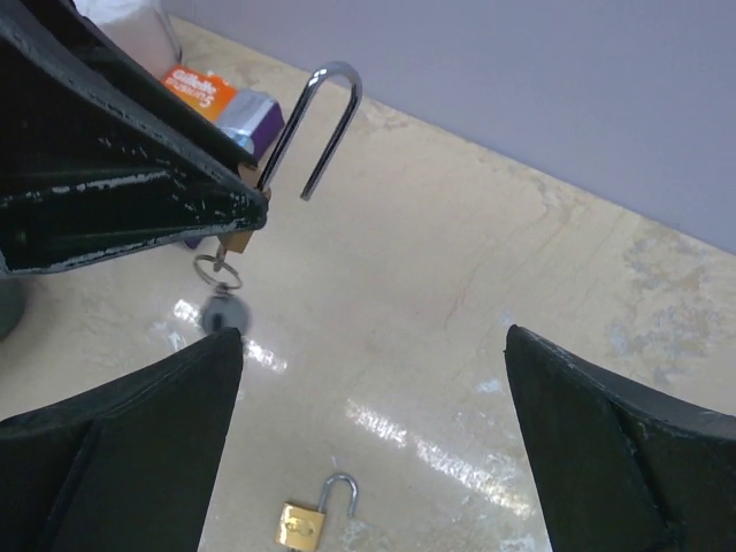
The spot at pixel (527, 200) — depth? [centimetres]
50.0 cm
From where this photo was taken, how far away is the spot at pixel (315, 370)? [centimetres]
43.5 cm
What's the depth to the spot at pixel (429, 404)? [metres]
0.424 m
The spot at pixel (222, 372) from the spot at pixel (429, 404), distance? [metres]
0.321 m
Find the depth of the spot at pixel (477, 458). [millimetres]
407 mm
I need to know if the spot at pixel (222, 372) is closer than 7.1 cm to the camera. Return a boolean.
false
